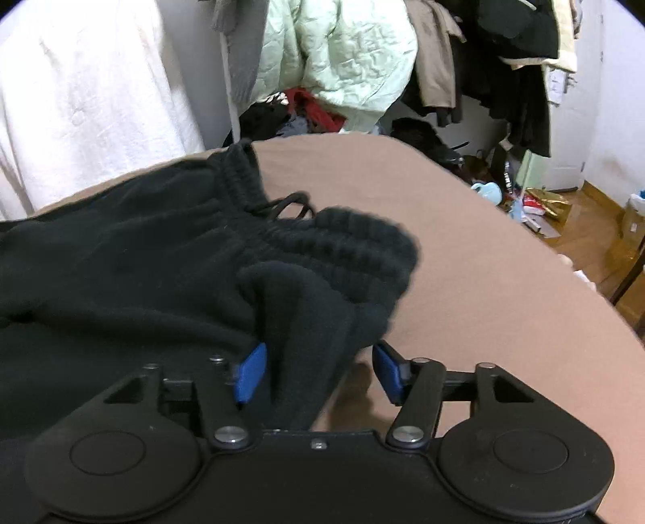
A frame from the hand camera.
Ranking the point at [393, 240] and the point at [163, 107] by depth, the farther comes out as the point at [163, 107].
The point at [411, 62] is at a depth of 74.2 cm.
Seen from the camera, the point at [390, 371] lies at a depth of 10.6 cm.
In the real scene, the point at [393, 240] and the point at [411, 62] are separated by 92.1 cm, point to point.
